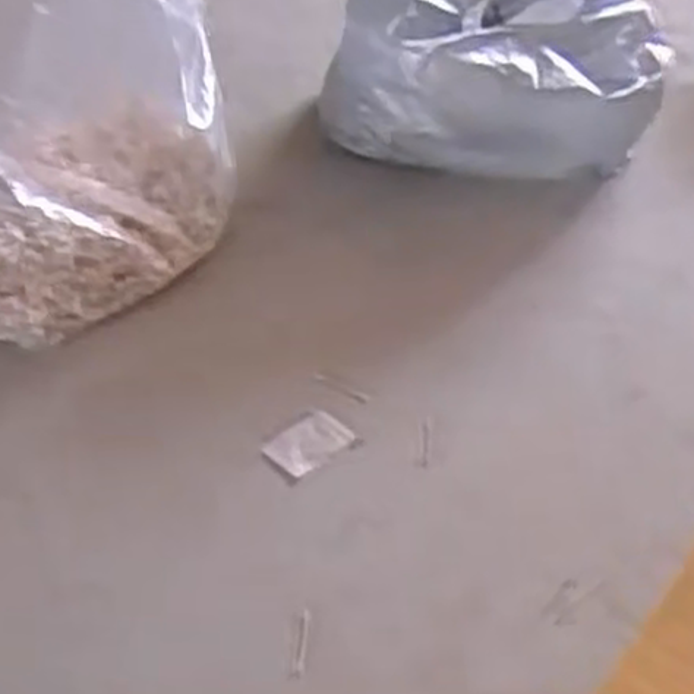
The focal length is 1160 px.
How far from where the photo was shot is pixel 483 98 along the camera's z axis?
1.488 m

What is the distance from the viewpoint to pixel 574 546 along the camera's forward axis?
1.185 m

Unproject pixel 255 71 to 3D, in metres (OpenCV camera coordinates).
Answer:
(-0.150, -0.444, 1.874)

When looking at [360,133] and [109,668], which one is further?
[360,133]

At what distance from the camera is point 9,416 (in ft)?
4.225

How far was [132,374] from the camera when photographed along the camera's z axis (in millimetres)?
1350

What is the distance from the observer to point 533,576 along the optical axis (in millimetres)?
1163

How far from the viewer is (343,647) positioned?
110.1 centimetres

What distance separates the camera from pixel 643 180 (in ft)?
5.700

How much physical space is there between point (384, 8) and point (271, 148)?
0.326 m

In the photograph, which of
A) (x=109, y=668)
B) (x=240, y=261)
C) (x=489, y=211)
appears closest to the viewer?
(x=109, y=668)

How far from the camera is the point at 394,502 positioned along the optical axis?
124.1 centimetres

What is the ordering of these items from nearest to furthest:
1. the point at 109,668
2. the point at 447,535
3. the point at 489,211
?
the point at 109,668
the point at 447,535
the point at 489,211

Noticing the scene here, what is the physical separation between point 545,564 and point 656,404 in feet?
0.855

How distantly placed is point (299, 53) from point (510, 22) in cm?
44.8

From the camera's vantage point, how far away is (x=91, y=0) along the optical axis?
145.7 centimetres

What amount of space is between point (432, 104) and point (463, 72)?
5.3 centimetres

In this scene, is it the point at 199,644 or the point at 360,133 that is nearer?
the point at 199,644

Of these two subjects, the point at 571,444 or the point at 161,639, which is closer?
the point at 161,639

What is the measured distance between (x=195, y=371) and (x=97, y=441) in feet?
0.513

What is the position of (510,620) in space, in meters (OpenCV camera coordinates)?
(0.154, 0.262, 1.126)

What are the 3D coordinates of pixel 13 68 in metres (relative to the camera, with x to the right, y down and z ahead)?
(-0.443, -0.372, 1.510)

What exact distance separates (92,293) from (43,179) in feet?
0.543
